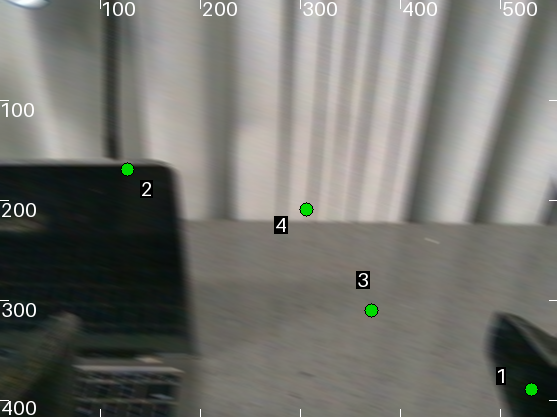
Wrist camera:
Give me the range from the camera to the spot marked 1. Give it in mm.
About 91 mm.
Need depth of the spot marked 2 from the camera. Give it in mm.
About 280 mm.
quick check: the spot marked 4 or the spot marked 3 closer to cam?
The spot marked 3.
